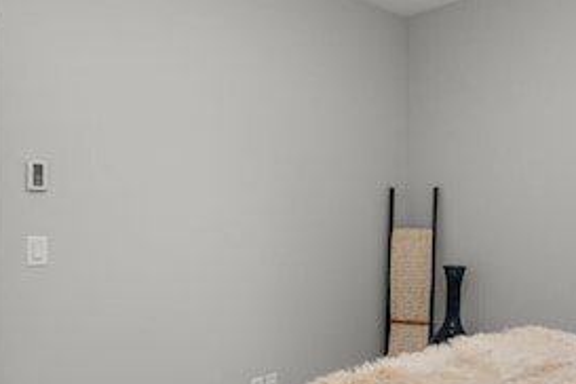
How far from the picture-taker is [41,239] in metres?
2.55

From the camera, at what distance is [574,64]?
302 cm

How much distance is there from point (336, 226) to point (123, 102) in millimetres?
1421

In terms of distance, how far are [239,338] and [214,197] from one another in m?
0.74

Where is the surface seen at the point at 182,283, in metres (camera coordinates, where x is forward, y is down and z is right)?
(2.92, 0.45, -0.48)

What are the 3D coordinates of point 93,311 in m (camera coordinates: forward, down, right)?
(2.67, 0.52, -0.81)

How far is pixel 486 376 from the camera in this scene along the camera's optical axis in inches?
70.7

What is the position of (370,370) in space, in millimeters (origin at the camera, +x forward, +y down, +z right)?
(1877, 582, 275)

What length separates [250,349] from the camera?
3144 millimetres

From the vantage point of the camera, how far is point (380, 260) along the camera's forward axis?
150 inches

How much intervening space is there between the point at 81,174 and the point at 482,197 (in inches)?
86.2

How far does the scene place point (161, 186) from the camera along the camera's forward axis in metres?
2.88

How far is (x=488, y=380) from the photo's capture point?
176 cm

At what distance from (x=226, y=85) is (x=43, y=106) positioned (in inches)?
34.9

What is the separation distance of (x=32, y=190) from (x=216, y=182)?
0.84m

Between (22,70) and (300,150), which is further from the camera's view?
(300,150)

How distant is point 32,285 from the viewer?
8.27ft

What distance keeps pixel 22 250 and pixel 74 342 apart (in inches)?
17.4

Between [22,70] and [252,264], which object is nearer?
[22,70]

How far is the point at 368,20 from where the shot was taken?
3.82m

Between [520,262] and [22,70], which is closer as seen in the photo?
[22,70]
